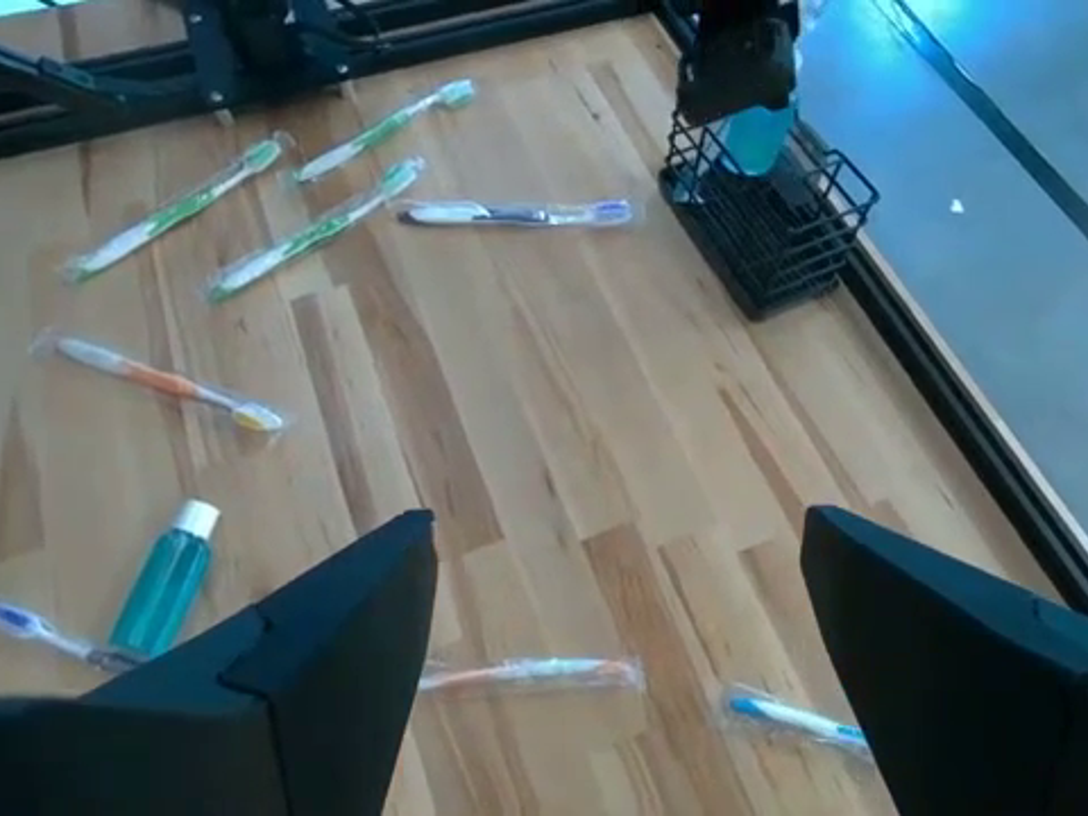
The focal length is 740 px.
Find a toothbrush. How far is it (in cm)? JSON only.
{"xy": [255, 268], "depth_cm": 56.0}
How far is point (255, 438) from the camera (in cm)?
49.8
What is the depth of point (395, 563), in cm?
8.6
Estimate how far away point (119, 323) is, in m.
0.535
